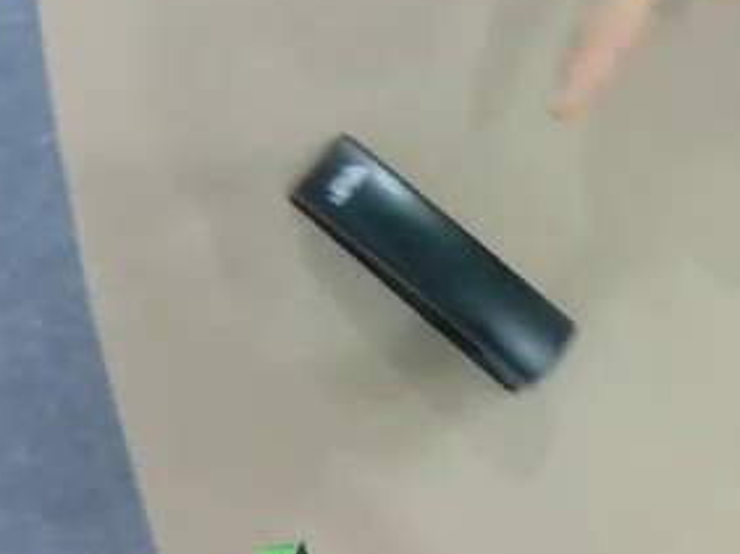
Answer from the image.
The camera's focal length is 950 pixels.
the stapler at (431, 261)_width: 35 millimetres
